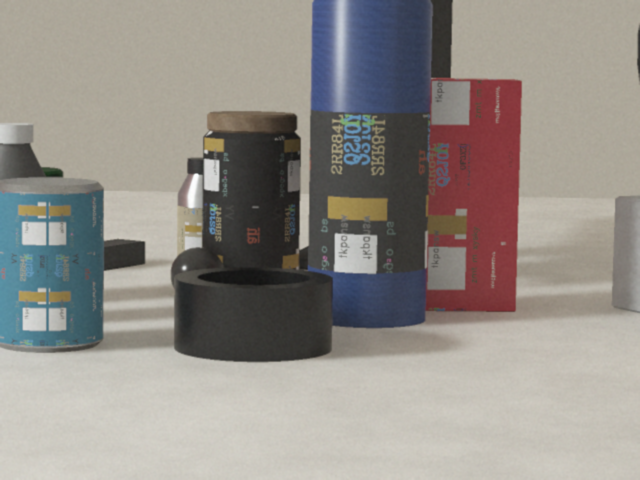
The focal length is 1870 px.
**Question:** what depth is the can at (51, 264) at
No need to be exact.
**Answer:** 1.2 m

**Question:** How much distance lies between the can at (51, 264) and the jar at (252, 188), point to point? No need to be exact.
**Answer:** 0.3 m

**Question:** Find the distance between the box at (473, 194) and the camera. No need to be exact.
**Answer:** 1.4 m

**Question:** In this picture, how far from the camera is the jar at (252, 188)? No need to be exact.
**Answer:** 1.5 m

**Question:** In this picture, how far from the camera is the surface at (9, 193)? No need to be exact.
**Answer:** 1.2 m

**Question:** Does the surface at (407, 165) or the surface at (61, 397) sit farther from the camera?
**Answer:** the surface at (407, 165)

